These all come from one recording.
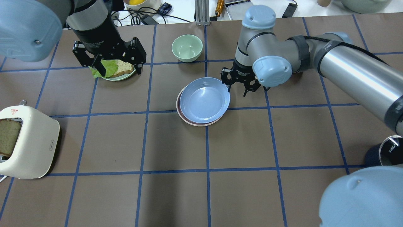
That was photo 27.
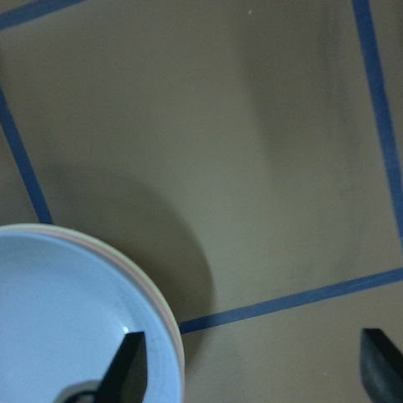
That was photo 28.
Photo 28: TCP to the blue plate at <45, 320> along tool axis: 13 cm
